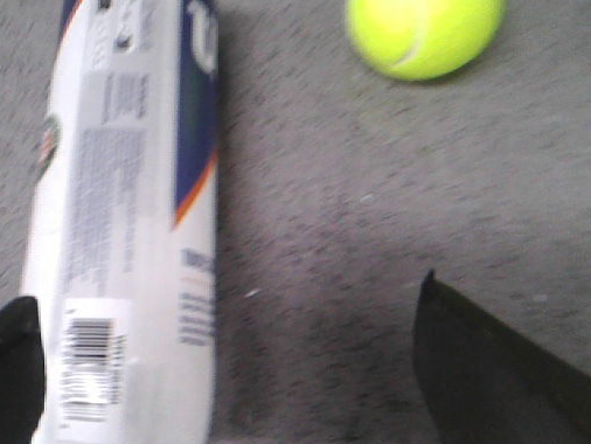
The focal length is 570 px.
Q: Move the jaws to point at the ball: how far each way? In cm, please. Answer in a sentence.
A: 8.3 centimetres to the right and 5.2 centimetres up should do it.
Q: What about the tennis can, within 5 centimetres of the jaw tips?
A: no
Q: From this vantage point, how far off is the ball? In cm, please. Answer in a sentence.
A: It's roughly 24.5 centimetres from the lens.
